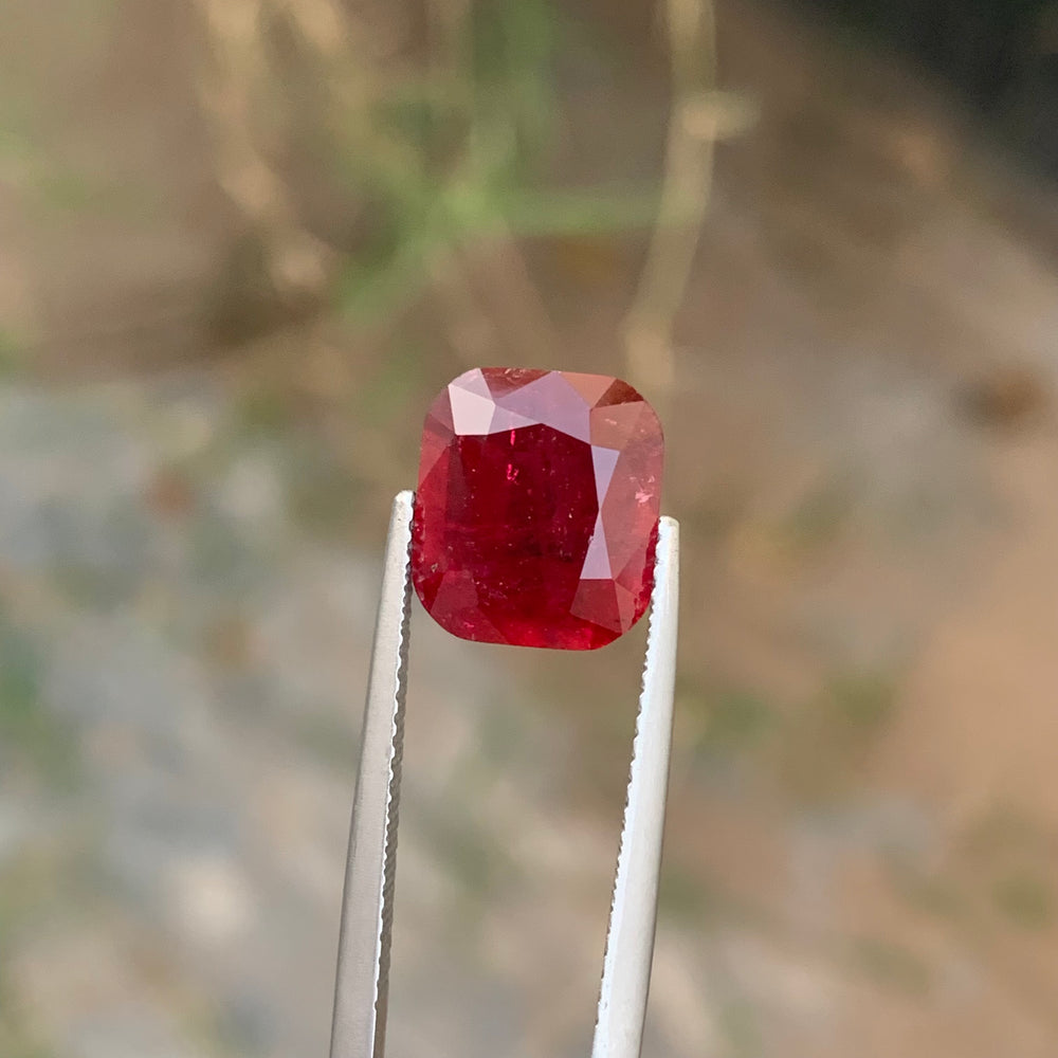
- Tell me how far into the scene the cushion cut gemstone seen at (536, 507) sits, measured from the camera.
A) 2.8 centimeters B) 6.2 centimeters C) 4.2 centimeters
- B)
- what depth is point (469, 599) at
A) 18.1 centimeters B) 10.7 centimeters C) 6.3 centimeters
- C)
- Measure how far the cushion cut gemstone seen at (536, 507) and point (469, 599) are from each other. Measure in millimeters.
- 5 millimeters
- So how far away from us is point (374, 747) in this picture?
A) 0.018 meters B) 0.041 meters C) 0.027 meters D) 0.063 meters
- D)
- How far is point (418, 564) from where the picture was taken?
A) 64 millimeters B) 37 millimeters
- A)
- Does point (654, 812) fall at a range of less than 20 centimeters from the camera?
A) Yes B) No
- A)
